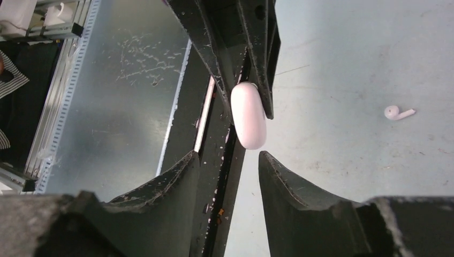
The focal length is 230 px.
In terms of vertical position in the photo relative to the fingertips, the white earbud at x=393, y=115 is further up.
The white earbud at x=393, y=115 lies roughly 24 cm from the fingertips.
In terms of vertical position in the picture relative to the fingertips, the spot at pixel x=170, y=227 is further down.
